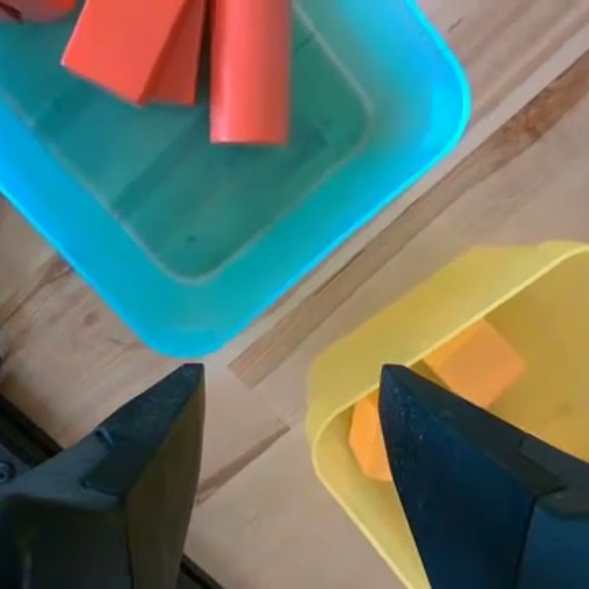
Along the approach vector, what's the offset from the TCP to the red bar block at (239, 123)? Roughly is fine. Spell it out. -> Ten centimetres.
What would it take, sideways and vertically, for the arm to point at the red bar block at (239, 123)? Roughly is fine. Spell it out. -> Left by two centimetres, up by five centimetres.
